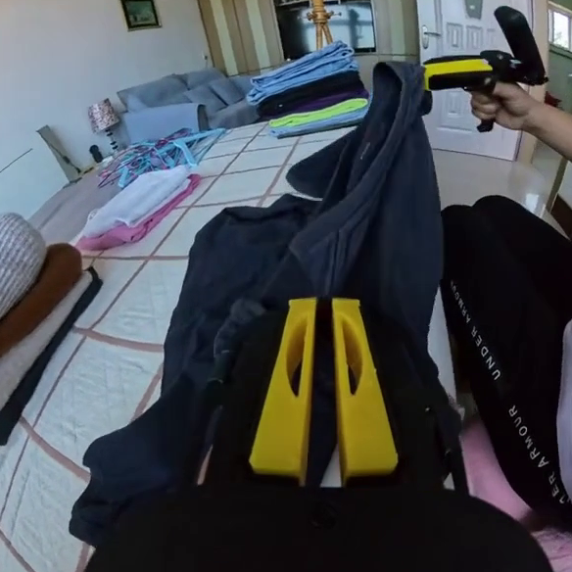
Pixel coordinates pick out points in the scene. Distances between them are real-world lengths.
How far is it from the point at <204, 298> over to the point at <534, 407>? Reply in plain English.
The estimated distance from the point at <534, 407> to the point at <204, 298> is 0.502 metres.
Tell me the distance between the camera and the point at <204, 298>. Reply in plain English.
The camera is separated from the point at <204, 298> by 0.415 metres.
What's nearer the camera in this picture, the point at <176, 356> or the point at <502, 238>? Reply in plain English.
Of the point at <502, 238> and the point at <176, 356>, the one nearer the lens is the point at <176, 356>.
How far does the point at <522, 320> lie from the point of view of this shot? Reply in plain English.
The scene depth at the point at <522, 320> is 0.316 metres.
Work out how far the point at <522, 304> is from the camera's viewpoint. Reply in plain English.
The point at <522, 304> lies at roughly 0.330 metres from the camera.
